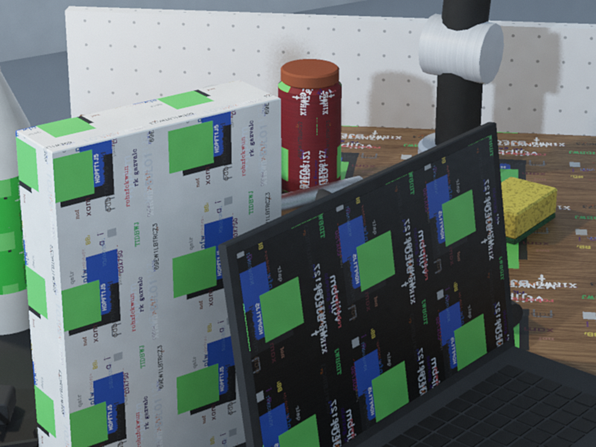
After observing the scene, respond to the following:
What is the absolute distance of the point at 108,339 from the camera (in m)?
1.17

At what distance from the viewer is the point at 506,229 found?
1.64 m

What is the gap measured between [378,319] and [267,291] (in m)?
0.14

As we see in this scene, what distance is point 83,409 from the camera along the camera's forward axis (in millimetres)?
1178

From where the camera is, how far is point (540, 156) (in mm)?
1874

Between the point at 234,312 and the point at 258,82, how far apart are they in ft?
2.80

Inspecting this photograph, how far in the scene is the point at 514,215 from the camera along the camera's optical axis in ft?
5.35

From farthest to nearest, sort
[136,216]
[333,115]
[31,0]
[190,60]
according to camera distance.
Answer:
1. [31,0]
2. [190,60]
3. [333,115]
4. [136,216]

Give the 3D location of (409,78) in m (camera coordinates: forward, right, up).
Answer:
(1.935, 0.134, 0.175)

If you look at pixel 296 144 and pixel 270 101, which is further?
pixel 296 144

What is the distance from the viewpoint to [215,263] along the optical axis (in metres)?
1.21

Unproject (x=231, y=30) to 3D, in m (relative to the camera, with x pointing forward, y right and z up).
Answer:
(1.939, -0.080, 0.233)

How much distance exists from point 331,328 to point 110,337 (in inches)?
6.68

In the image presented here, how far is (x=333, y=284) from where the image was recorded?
121.7 centimetres

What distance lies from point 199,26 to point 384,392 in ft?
2.56

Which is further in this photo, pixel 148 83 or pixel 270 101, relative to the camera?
pixel 148 83

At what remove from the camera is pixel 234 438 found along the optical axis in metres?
1.28
